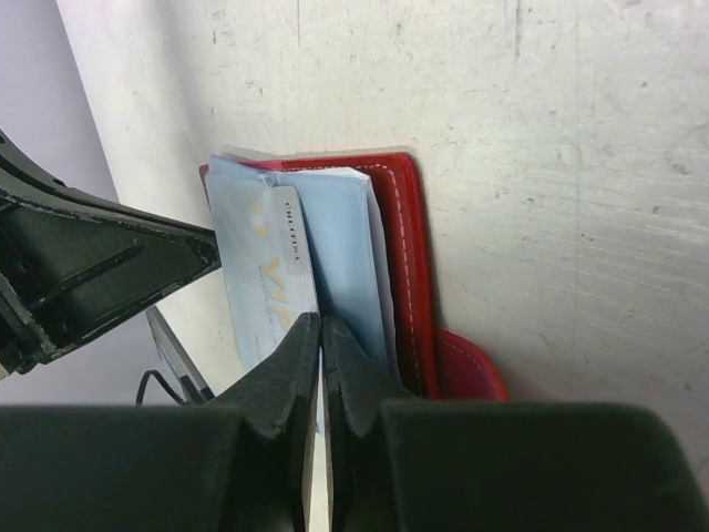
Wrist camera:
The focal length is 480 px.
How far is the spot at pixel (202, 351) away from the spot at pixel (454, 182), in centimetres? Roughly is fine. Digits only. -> 37
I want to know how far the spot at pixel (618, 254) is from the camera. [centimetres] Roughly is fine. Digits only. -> 7
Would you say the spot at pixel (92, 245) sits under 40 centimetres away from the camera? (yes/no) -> yes
